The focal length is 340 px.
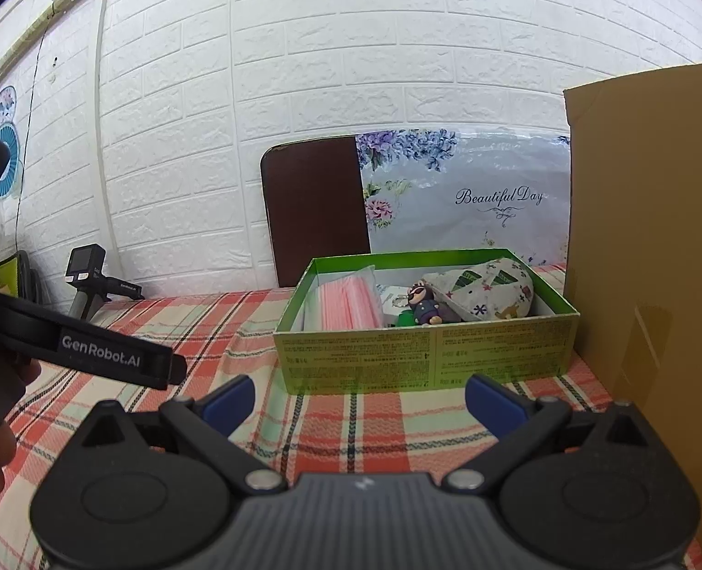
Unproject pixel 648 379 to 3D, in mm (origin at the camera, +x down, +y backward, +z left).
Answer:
(68, -176, -223)

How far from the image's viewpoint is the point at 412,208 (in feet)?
1.806

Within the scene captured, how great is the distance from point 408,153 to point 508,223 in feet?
0.705

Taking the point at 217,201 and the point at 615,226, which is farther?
the point at 217,201

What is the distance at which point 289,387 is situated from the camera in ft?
0.998

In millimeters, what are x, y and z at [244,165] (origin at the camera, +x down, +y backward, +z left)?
(-211, -558, 188)

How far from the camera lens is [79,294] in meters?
0.493

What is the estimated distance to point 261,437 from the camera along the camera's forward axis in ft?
0.824

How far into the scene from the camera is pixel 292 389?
12.01 inches

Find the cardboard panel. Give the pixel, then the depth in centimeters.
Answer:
(644, 268), 18.4 centimeters

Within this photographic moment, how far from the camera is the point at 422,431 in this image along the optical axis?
0.245 m

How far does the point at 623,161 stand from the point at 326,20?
52.4 centimetres

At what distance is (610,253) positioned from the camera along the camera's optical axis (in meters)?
0.233

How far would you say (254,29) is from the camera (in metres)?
0.469

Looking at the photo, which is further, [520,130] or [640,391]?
[520,130]

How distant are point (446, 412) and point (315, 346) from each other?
124 millimetres

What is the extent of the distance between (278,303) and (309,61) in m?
0.418

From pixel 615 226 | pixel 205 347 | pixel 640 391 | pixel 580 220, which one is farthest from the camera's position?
pixel 205 347
